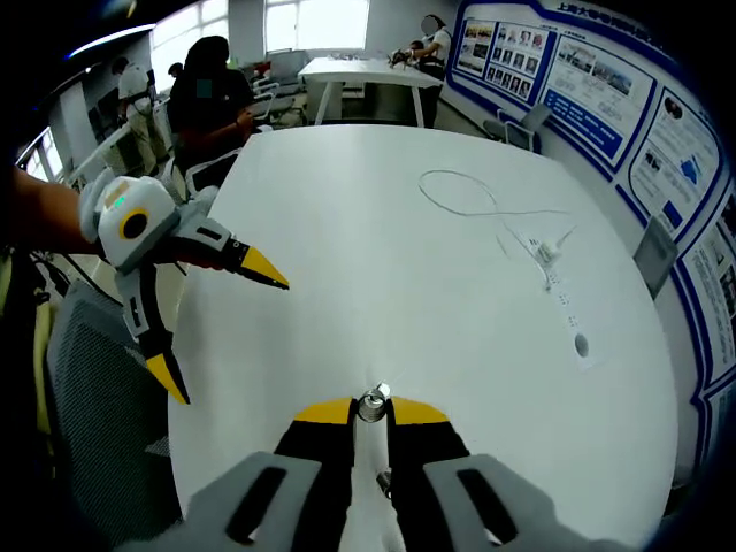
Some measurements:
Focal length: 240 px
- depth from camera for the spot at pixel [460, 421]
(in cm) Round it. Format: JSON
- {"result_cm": 22}
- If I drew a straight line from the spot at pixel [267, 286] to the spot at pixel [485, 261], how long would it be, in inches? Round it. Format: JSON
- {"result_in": 12}
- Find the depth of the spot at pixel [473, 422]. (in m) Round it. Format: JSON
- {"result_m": 0.22}
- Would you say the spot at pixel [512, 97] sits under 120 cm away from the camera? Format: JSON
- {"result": false}
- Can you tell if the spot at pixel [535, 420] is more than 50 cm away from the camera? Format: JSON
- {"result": false}
